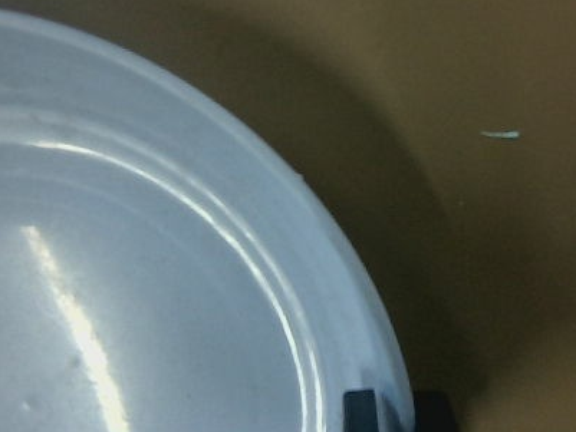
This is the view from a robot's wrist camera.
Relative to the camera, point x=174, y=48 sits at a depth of 6.0 inches.
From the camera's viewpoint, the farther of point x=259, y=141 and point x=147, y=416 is point x=147, y=416.
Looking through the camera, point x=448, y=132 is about 5.7 inches away.
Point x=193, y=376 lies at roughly 6.7 inches from the camera.
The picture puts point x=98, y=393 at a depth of 6.9 inches.
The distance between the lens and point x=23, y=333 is 6.8 inches.
